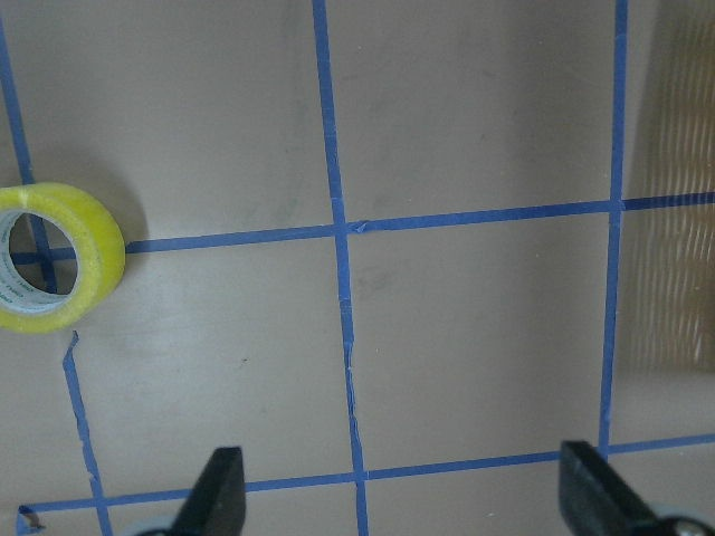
<question>Give the distance from the end effector fingertips to the tape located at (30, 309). Answer in millimeters. Just the number.</question>
<answer>359</answer>
